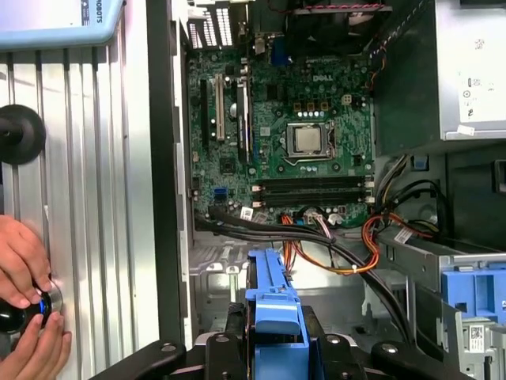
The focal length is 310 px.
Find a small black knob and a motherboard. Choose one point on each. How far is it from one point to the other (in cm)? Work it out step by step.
Small black knob: at (21, 127), depth: about 42.6 cm
Motherboard: at (280, 132), depth: about 42.2 cm
Offset in the image plane: about 35.6 cm
Depth offset = 42.6 - 42.2 = 0.4 cm
Straight-line distance = sqrt(offset in the image plane^2 + depth offset^2) = sqrt(35.6^2 + 0.4^2) = 35.6 cm
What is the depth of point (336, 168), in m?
0.42
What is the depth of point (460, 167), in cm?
40.6
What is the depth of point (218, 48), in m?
0.41
